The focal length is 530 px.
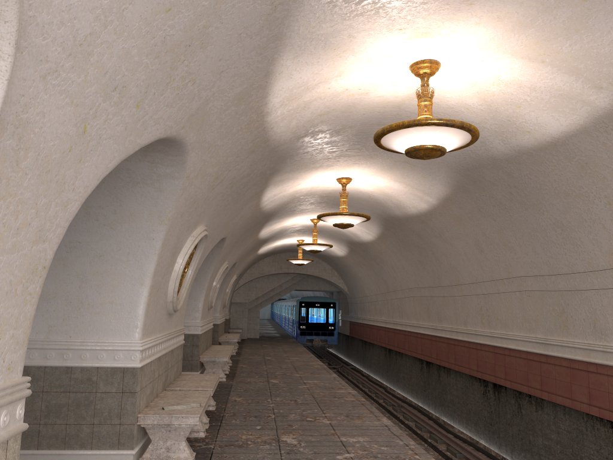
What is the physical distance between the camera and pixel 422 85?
5230 millimetres

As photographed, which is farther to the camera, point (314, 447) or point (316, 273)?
point (316, 273)

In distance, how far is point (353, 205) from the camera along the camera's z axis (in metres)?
12.3

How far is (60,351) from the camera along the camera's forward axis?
5.20m

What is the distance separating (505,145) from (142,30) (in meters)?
5.24

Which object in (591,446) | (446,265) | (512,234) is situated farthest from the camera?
(446,265)

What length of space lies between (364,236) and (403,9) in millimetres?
11308

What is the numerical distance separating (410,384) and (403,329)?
159 centimetres

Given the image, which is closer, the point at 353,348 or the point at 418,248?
the point at 418,248

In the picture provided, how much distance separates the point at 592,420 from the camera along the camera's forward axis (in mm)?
7115

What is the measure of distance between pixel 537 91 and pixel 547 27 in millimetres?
1033

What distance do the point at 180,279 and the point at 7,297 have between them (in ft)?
15.6

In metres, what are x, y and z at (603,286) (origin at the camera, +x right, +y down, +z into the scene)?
(3.73, 0.71, 6.67)

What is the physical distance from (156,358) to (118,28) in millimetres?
4559

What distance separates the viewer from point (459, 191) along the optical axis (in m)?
8.66

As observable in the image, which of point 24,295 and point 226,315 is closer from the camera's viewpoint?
point 24,295

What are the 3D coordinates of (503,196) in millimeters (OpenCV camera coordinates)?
(2880, -487, 7774)

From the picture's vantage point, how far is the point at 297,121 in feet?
20.1

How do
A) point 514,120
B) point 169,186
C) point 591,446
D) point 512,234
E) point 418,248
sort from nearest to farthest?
1. point 169,186
2. point 514,120
3. point 591,446
4. point 512,234
5. point 418,248

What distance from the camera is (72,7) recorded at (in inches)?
76.4

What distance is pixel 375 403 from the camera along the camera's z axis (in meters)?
15.3

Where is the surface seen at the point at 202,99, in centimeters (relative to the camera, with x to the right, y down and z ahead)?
(-74, -93, 378)

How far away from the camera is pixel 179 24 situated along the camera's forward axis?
9.03 ft
